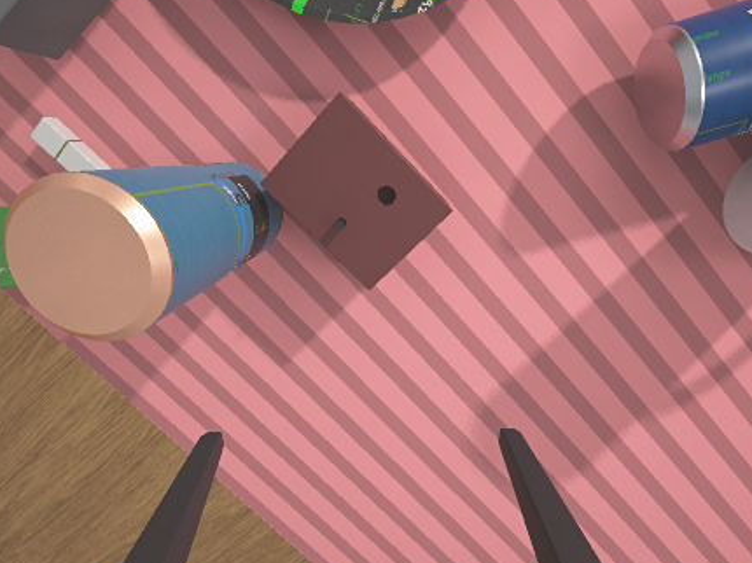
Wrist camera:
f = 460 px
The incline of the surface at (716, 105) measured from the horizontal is 23°.
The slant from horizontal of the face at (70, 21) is 90°.
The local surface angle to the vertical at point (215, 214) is 0°.
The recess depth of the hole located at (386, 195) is 0.8 centimeters.
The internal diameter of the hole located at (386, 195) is 0.9 centimeters.
